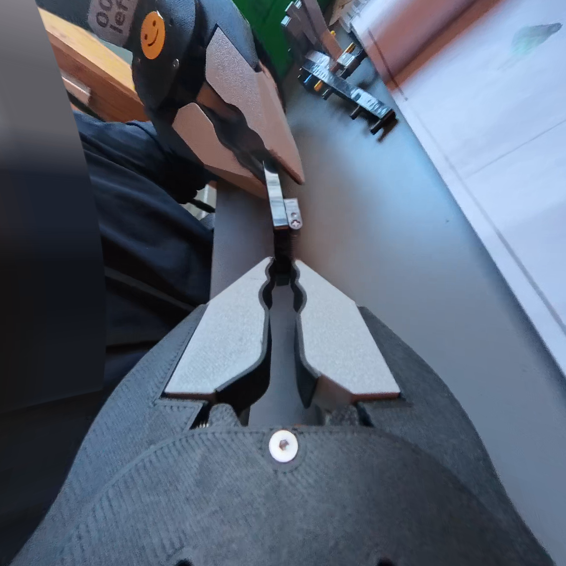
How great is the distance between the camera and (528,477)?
75 millimetres

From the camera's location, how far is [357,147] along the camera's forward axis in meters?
0.172

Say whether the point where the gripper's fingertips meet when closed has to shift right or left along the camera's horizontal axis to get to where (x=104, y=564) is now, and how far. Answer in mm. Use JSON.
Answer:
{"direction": "left", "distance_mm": 27}

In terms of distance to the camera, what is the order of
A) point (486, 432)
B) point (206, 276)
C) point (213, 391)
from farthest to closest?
point (206, 276) > point (486, 432) > point (213, 391)

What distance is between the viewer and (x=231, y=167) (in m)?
0.152

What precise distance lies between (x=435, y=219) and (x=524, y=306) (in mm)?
53

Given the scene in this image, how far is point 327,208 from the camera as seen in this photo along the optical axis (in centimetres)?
17.6

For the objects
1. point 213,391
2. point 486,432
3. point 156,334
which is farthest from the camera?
point 156,334

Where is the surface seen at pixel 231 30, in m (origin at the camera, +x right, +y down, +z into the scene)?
(-0.030, -0.146, 0.138)

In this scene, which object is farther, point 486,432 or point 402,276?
point 402,276

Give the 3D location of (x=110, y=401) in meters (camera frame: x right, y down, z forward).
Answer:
(-0.045, 0.031, 0.062)

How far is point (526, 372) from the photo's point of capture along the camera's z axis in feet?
0.267

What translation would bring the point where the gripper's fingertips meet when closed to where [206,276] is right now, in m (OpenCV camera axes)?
(-0.116, 0.003, 0.209)

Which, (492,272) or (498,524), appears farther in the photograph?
(492,272)

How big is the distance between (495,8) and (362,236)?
13.0cm

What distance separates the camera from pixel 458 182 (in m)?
0.114

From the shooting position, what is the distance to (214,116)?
0.519 ft

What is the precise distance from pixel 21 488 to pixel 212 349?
261 mm

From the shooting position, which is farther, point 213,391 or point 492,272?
point 492,272

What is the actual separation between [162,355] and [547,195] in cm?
14.9

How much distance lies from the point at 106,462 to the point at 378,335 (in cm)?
8.0

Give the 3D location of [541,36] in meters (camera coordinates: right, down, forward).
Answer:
(0.114, -0.109, 0.105)

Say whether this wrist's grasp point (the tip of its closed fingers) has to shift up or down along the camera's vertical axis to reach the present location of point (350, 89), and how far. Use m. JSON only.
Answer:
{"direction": "up", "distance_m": 0.126}

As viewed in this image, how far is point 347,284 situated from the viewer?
145 mm

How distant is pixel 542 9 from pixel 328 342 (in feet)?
0.582

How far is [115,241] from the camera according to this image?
0.273 m

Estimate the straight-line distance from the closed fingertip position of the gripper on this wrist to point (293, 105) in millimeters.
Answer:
215
